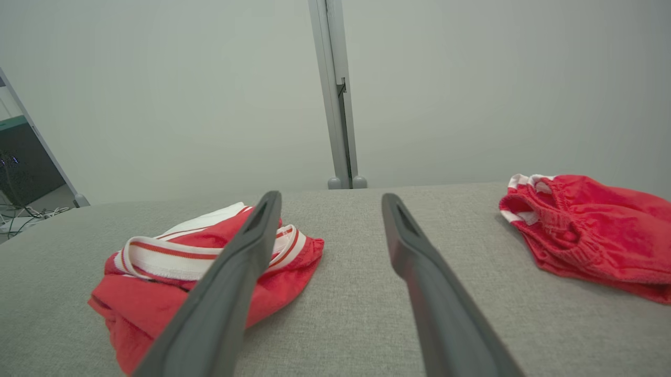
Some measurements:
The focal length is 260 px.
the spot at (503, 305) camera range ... 201 millimeters
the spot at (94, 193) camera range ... 889 millimeters
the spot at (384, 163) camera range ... 664 millimeters
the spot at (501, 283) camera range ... 218 millimeters
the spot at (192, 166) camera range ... 764 millimeters
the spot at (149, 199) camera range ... 857 millimeters
